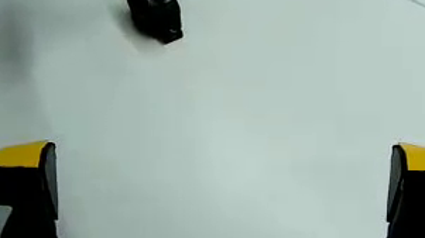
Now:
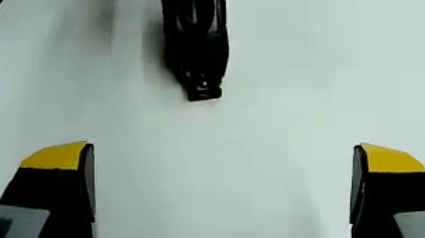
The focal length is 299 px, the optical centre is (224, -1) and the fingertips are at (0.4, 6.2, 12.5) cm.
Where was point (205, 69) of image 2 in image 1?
[169, 22]
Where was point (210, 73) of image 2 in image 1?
[173, 23]
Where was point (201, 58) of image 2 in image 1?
[163, 17]
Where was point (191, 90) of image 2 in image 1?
[164, 37]
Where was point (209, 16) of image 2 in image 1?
out of view
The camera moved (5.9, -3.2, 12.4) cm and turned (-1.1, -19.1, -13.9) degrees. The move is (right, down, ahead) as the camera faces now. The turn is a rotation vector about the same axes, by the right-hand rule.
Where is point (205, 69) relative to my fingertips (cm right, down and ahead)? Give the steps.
In image 1: (169, 22)
Lens distortion: small
Corrected for the turn = (169, 22) rotated by (1.1, 19.1, 13.9) degrees = (265, 14)
Parallax in x = 265 - 205 = 60 px
Pixels from centre = 265 - 224 = 41 px
Depth = (focal length * move right - pixels from centre * move ahead) / parallax = (299 * 5.9 - 41 * 12.4) / 60 = (1764.1 - 508.4) / 60 = 1255.7 / 60 = 20.9 cm
Right of the camera = (x - centre x) * depth / focal length = (205 - 224) * 20.9 / 299 = -1.3 cm
Down from the camera = (y - centre y) * depth / focal length = (69 - (-1)) * 20.9 / 299 = 4.9 cm
Offset = (right, down, depth) - fingertips = (-1.3, 4.9, 20.9) - (0.4, 6.2, 12.5) = (-1.7, -1.3, 8.4) cm
If I closed now, would that point be between the fingertips? no
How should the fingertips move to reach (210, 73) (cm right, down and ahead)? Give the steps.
In image 1: (173, 23)
Lens distortion: small
Corrected for the turn = (173, 23) rotated by (1.1, 19.1, 13.9) degrees = (269, 16)
Parallax in x = 269 - 210 = 59 px
Pixels from centre = 269 - 224 = 45 px
Depth = (focal length * move right - pixels from centre * move ahead) / parallax = (299 * 5.9 - 45 * 12.4) / 59 = (1764.1 - 558) / 59 = 1206.1 / 59 = 20.4 cm
Right of the camera = (x - centre x) * depth / focal length = (210 - 224) * 20.4 / 299 = -1.0 cm
Down from the camera = (y - centre y) * depth / focal length = (73 - (-1)) * 20.4 / 299 = 5.0 cm
Offset = (right, down, depth) - fingertips = (-1.0, 5.0, 20.4) - (0.4, 6.2, 12.5) = (-1.4, -1.2, 7.9) cm
If I closed now, would that point be between the fingertips? no
